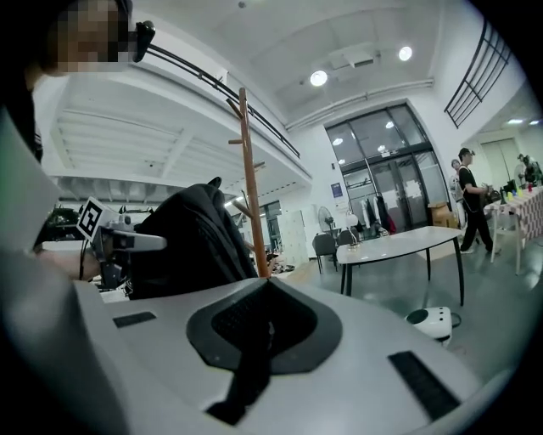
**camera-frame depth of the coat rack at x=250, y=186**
0.4 m

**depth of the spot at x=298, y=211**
4.2 m

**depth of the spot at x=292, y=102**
3.9 m

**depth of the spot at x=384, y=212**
3.0 m

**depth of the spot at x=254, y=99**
3.1 m

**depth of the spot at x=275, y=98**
3.6 m

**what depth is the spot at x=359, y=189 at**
3.7 m

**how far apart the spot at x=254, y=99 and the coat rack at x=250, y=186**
4.4 m

